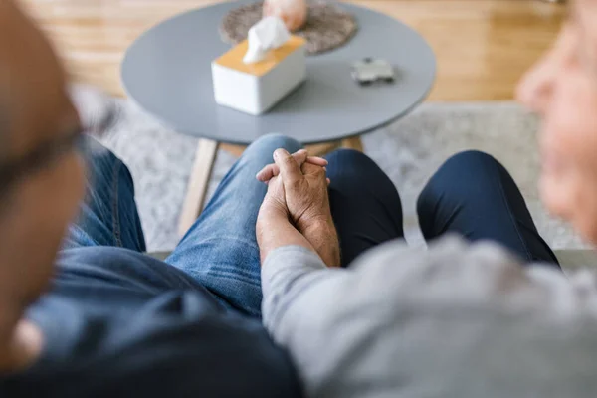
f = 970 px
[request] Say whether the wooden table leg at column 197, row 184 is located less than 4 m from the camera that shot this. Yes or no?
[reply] yes
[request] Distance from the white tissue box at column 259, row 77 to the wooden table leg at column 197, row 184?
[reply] 0.43 m
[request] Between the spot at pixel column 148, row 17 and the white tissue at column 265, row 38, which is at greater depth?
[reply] the spot at pixel column 148, row 17
